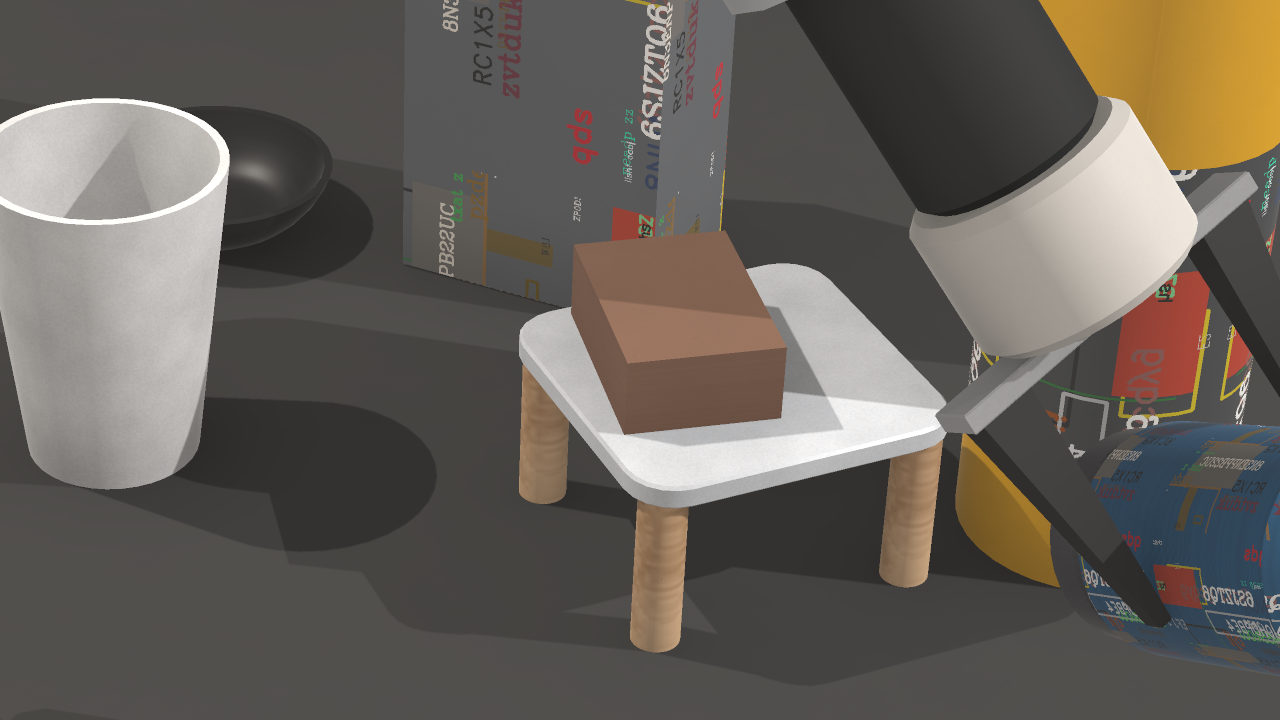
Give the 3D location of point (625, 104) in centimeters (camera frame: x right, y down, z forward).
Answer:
(-0.5, -8.7, 115.0)

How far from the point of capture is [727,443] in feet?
3.366

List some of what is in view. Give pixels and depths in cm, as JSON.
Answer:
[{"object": "jar", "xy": [1189, 540], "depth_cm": 85.0}, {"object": "block", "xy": [677, 332], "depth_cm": 102.9}]

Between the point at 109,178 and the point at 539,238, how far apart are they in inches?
6.44

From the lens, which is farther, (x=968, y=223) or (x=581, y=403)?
(x=581, y=403)

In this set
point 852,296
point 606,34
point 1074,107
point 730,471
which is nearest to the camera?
point 1074,107

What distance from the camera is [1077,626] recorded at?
106.1 cm

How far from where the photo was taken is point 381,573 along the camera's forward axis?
1.067m

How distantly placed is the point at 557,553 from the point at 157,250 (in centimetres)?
16.0

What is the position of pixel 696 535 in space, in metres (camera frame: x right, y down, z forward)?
(0.018, 0.057, 1.092)

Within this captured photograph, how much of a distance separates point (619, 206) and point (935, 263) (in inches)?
13.50

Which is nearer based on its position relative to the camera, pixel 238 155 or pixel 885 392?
pixel 885 392

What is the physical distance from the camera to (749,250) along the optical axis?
124.4 centimetres

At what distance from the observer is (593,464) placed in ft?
3.685

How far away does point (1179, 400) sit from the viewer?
3.408 feet

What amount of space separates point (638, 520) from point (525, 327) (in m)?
0.089

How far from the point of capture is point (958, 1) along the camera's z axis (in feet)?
2.652

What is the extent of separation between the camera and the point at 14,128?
108.2 cm
